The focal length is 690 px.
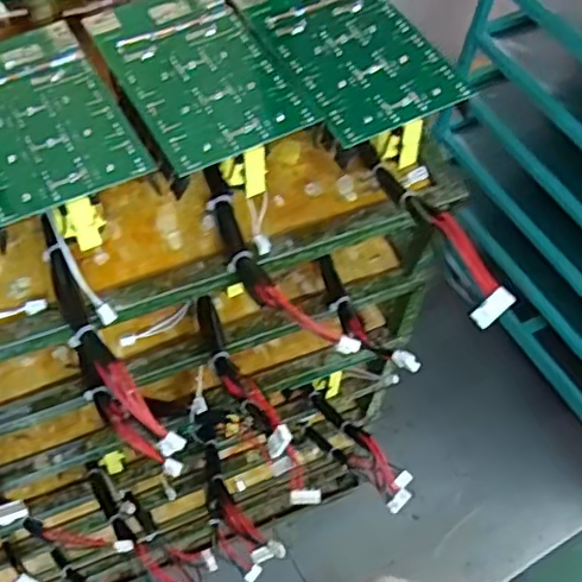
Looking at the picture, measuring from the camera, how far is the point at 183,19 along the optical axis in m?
0.636

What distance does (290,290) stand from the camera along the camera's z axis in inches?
27.63

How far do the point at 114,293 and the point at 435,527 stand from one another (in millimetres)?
1052

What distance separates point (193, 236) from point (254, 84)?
13.6cm

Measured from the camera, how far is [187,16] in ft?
2.097

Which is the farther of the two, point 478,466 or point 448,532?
point 478,466

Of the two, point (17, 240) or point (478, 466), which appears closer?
point (17, 240)

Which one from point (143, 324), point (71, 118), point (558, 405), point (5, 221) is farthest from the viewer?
point (558, 405)

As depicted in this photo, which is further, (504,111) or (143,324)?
(504,111)

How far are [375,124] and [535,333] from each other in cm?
106.7

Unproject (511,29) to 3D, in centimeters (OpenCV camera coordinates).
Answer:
(40.4, -48.0, 129.9)

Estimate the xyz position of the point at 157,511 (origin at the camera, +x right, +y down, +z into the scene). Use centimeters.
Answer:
(-20.4, 33.7, 102.8)

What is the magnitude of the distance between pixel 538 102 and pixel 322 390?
2.434ft

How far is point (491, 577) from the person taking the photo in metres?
1.331

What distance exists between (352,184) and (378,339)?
0.852ft

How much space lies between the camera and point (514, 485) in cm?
155.0

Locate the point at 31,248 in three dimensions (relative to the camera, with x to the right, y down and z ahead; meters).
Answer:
(-0.211, -0.034, 0.554)

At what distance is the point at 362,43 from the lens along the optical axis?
0.616 m

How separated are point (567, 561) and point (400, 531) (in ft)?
1.097

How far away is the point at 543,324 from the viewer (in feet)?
4.858

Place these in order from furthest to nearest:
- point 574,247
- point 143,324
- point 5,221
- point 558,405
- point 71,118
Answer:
point 558,405 → point 574,247 → point 143,324 → point 71,118 → point 5,221

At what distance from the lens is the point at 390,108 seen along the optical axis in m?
0.573

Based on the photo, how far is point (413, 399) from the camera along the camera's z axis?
1631mm
